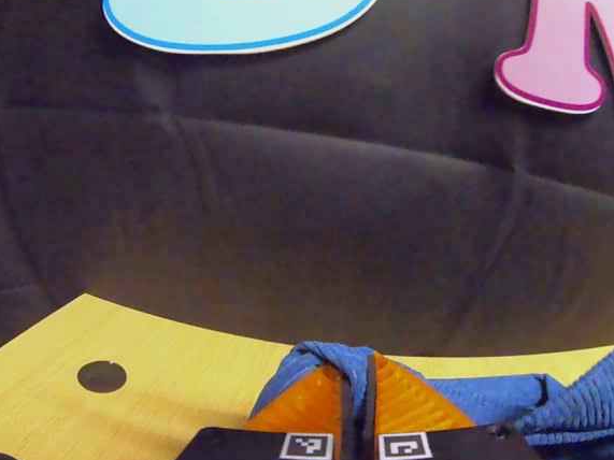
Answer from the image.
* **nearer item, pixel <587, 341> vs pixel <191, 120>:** pixel <191, 120>
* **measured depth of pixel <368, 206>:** 0.269 metres
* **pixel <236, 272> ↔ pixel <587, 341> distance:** 0.448 metres
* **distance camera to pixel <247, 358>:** 0.335 metres
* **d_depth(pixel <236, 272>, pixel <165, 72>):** 0.069 metres
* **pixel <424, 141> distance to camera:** 0.244 metres
